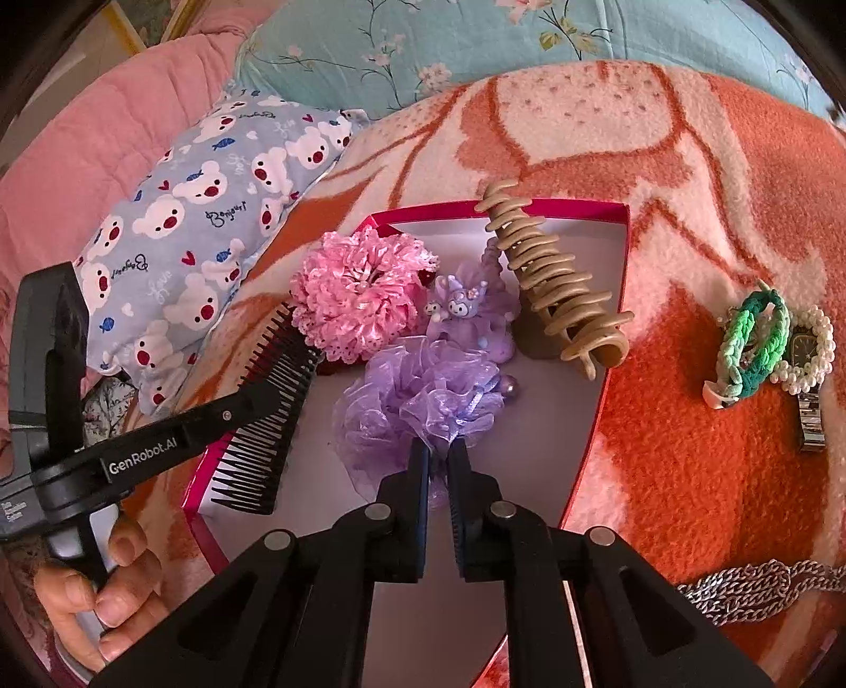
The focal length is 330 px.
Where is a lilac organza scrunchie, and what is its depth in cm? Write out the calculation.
Pixel: (421, 388)
Edge pixels: (362, 496), (457, 345)
Size in pixels = √((457 - 362)² + (496 - 345)²) = 178 px
Real size ≈ 7.9 cm
Depth = focal length · real size / size in pixels = 330 · 7.9 / 178 = 14.6 cm
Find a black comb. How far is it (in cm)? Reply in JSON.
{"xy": [248, 474], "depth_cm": 16.8}
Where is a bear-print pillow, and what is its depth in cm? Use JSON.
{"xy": [159, 271], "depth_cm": 27.6}
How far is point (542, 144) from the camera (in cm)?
24.0
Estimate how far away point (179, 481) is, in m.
0.209
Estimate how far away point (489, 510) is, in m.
0.079
